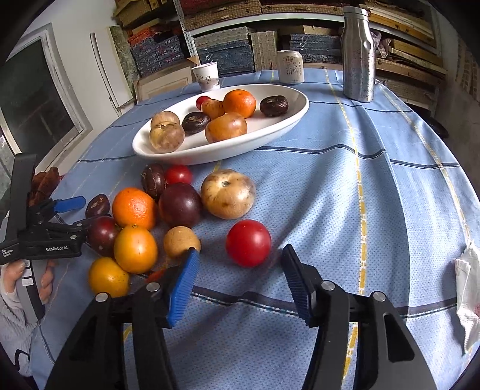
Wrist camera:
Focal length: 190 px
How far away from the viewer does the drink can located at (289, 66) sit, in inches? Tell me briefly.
The distance from the camera to the drink can located at (289, 66) is 13.0 in.
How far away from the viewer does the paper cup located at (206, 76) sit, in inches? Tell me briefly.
The distance from the camera to the paper cup located at (206, 76) is 15.8 in.
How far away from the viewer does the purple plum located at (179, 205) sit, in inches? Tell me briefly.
The distance from the camera to the purple plum located at (179, 205) is 5.3 in.
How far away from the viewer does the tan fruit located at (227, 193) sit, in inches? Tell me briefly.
The distance from the camera to the tan fruit located at (227, 193) is 5.3 in.
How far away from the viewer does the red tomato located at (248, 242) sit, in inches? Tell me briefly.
The distance from the camera to the red tomato located at (248, 242) is 4.2 in.
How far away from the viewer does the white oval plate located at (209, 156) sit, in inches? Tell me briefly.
The distance from the camera to the white oval plate located at (209, 156) is 6.4 in.
